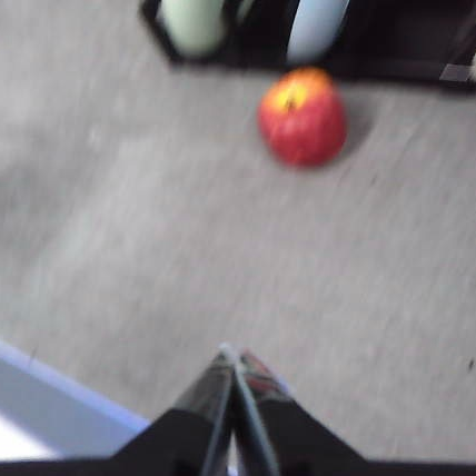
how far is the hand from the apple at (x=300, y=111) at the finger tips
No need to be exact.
approx. 12 in
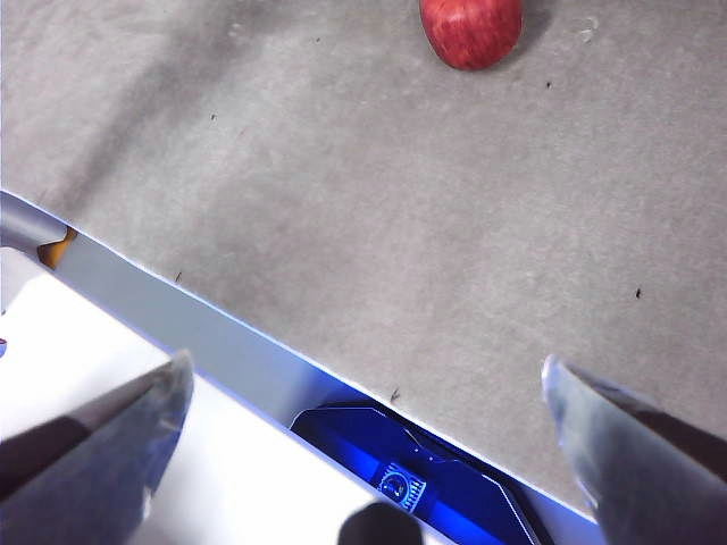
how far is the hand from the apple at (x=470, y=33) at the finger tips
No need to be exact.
approx. 12 in
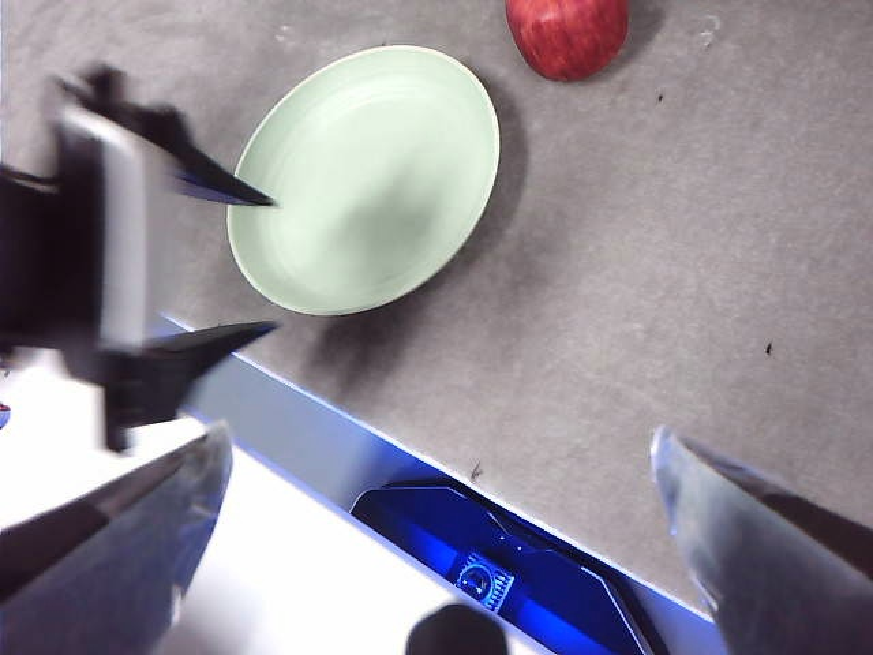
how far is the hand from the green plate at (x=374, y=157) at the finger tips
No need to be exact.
approx. 14 in
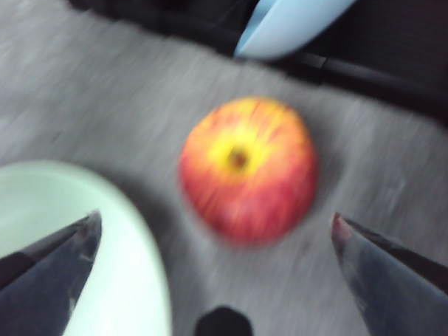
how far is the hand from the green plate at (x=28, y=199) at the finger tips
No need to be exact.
approx. 7 in
